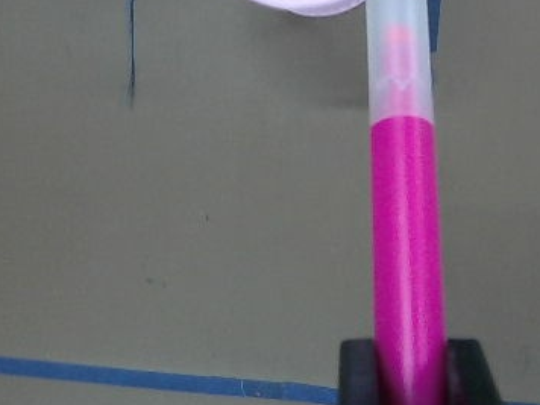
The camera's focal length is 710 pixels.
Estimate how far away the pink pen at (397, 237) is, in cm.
16.4
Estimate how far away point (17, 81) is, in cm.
37.5
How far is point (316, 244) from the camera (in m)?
0.380
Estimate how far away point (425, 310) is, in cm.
15.3
